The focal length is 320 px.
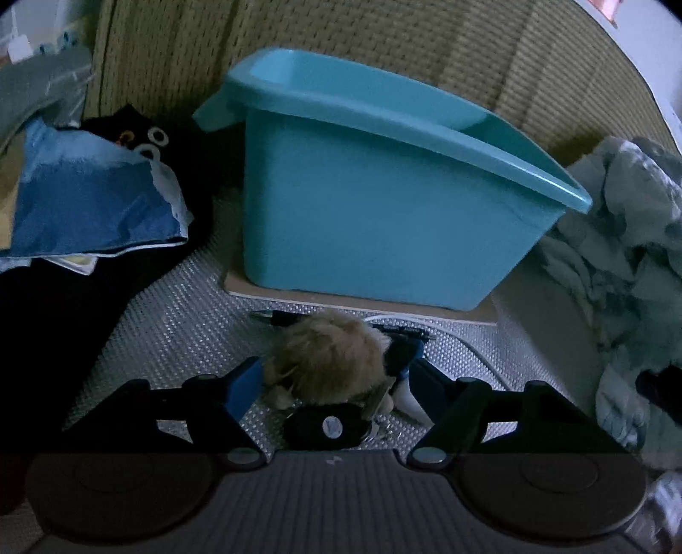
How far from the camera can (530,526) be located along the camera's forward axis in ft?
0.113

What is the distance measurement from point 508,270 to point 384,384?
14.1cm

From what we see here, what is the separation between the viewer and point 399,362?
0.671 feet

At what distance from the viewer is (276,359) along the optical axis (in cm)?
18.7

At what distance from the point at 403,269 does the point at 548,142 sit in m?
0.354

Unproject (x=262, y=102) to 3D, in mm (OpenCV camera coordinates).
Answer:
(-33, -79, 119)

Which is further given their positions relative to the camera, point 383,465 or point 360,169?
point 360,169

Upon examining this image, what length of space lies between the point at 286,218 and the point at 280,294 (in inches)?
3.05

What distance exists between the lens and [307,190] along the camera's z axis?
0.553 ft

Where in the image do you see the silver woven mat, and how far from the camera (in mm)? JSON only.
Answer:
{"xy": [179, 315], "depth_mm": 211}

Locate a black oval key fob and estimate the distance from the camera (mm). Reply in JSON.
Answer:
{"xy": [326, 426], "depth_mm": 169}

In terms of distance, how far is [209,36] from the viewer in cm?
25.1

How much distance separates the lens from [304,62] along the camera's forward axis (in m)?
0.238

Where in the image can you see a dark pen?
(281, 318)

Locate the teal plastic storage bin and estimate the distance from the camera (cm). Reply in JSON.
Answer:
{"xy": [384, 222], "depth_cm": 18.9}

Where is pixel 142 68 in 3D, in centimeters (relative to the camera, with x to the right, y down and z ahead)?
(-23.4, -26.0, 26.1)

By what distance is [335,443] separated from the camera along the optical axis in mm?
164

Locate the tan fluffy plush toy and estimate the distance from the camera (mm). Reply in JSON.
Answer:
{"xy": [328, 358], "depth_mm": 177}

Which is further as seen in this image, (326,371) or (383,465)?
(326,371)

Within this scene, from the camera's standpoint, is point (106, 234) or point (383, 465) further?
point (106, 234)

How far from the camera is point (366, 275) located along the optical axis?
0.232m

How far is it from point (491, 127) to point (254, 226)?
266 millimetres
